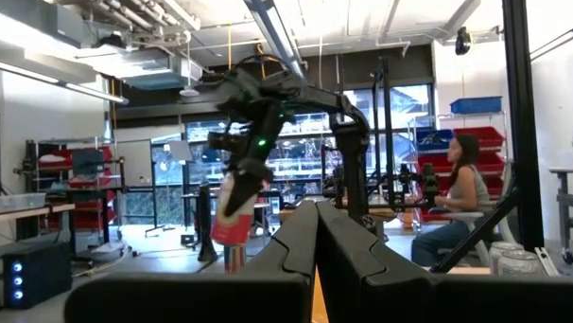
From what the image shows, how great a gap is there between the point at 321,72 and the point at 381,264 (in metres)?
5.28

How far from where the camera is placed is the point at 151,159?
203.68 inches

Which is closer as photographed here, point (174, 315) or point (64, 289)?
point (174, 315)

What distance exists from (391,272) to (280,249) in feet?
0.08

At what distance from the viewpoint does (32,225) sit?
3.68 meters

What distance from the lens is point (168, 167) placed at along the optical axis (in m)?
5.07

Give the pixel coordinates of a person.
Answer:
(455,203)

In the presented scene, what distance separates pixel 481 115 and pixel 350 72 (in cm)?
204.5

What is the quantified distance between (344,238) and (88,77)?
550.6 centimetres

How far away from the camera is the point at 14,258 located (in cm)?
305.8

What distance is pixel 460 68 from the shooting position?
4.58 meters

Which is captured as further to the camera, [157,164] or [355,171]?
[157,164]

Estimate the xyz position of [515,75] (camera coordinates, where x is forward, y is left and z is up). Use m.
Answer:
(0.619, -0.469, 0.176)

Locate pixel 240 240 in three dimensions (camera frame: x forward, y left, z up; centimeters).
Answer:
(53.7, 8.0, -13.8)

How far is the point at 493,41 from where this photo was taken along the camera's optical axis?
4.46m

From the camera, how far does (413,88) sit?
4921mm

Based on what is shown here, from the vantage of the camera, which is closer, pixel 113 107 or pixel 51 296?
pixel 51 296

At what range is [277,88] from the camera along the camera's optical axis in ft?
1.81
